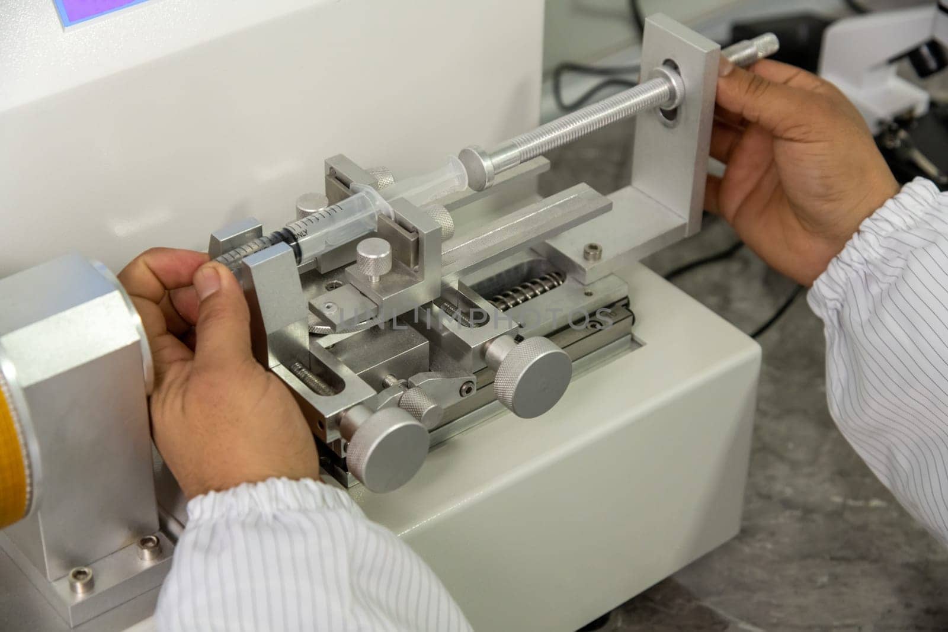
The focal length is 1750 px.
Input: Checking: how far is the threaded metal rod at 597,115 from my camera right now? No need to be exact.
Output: 970 mm
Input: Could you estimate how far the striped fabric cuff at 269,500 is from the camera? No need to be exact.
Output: 817 mm
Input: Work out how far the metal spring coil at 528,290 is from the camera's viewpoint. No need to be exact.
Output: 1008 mm
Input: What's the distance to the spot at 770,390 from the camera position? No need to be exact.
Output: 1249 mm
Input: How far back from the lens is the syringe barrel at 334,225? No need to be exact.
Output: 908 mm
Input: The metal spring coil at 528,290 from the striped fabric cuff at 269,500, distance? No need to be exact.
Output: 250 mm
